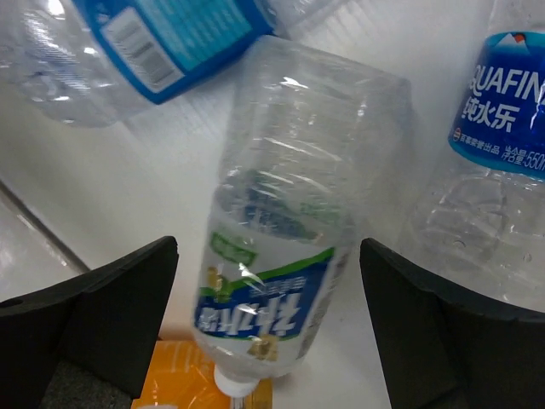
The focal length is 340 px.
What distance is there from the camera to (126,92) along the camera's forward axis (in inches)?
6.68

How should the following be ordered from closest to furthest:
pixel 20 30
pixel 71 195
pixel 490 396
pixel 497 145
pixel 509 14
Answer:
pixel 490 396 < pixel 497 145 < pixel 509 14 < pixel 20 30 < pixel 71 195

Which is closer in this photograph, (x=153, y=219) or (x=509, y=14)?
(x=509, y=14)

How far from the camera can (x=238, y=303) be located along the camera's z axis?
0.148 meters

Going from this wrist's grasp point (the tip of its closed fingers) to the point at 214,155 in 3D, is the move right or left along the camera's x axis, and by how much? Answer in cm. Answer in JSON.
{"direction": "left", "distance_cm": 3.2}

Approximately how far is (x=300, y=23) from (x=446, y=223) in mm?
128

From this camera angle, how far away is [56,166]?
217 mm

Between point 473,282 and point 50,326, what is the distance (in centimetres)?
20.0

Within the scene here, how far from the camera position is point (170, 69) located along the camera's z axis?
13.6 centimetres

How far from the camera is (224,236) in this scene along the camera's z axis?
14.1 cm

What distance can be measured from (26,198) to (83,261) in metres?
0.058

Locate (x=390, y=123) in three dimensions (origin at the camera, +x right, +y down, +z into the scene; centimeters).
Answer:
(5.5, -3.9, 16.7)

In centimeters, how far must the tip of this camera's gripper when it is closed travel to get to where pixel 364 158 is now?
7.1

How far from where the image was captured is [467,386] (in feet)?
0.217

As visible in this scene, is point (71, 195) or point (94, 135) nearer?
point (94, 135)

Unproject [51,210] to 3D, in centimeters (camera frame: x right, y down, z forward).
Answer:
(-16.1, 0.6, 23.2)

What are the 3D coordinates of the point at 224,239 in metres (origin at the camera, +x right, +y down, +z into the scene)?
(-0.023, 0.016, 0.141)

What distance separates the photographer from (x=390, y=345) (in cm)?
10.9

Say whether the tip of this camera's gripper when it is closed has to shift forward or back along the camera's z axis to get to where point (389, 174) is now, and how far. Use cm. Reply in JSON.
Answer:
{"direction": "forward", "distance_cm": 2.8}

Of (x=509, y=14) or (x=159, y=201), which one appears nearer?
(x=509, y=14)

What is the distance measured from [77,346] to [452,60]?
0.176m

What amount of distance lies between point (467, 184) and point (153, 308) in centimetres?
15.9

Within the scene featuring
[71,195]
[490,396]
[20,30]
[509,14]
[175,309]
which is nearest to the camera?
[490,396]

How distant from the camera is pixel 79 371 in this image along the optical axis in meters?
0.079

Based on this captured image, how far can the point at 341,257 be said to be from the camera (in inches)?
5.46

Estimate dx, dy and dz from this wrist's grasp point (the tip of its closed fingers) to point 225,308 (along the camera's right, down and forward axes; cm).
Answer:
(-1.9, 2.9, 0.2)

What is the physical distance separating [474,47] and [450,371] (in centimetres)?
14.0
